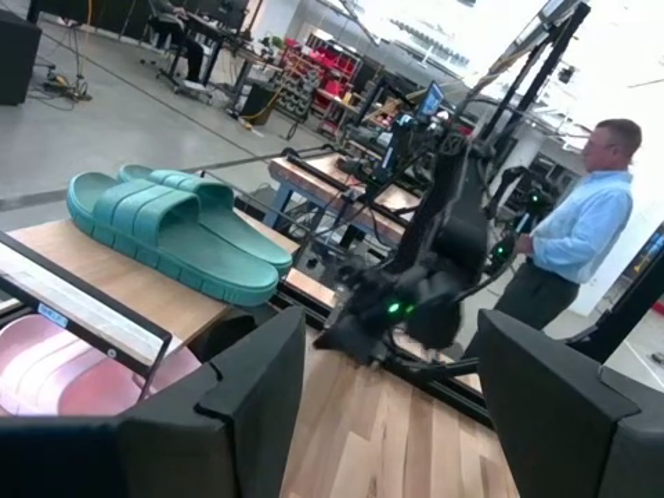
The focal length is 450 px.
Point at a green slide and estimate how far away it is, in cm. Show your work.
Location: (137, 215)
Opposite edges: (70, 181), (276, 282)
Apparent span = √((276 − 70)² + (282 − 181)²) = 229 px
Actual span ≈ 25.3 cm
Depth = focal length × actual span / apparent span = 450 × 25.3 / 229 = 49.7 cm
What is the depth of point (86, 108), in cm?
372.6
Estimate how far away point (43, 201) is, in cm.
231.6
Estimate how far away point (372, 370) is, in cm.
80.2
